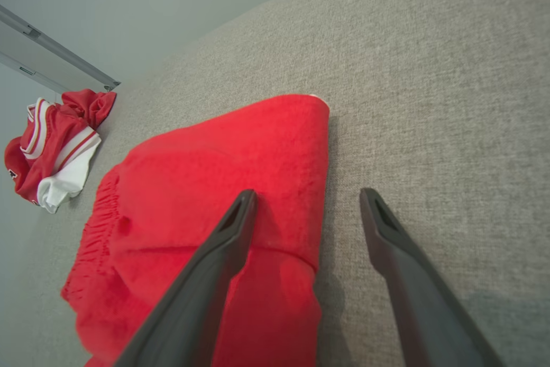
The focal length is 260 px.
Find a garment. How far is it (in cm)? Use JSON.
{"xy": [47, 155], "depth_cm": 29.5}
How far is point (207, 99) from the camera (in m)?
0.22
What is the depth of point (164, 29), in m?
0.63
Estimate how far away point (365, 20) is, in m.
0.16
